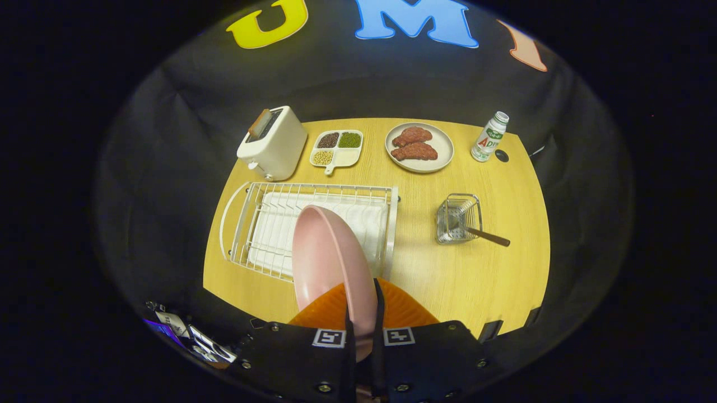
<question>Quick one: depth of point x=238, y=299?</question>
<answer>39.2 centimeters</answer>
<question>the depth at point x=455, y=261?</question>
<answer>37.5 centimeters</answer>
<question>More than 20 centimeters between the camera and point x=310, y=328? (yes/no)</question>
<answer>No</answer>
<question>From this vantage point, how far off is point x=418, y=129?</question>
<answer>52.6 centimeters</answer>
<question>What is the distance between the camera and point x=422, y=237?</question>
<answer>41.4 centimeters</answer>
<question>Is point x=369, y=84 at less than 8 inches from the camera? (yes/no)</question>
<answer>No</answer>
